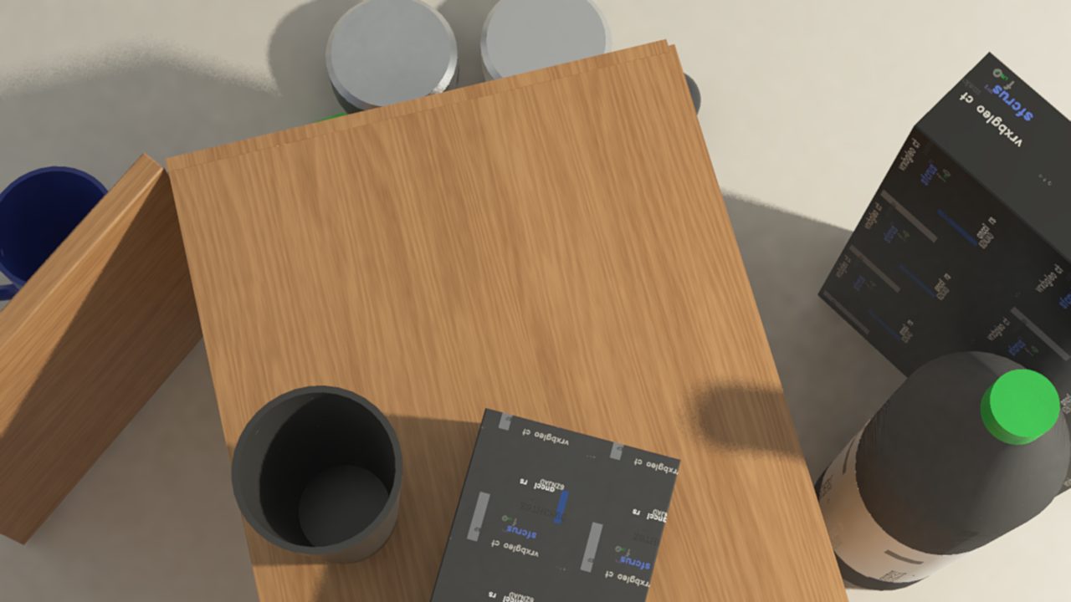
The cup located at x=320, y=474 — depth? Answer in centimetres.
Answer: approximately 78.4 centimeters
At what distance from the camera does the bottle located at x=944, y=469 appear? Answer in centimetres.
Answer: approximately 75.6 centimeters
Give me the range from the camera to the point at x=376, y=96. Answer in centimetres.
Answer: approximately 105.1 centimeters
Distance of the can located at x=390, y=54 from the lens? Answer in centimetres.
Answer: approximately 105.9 centimeters
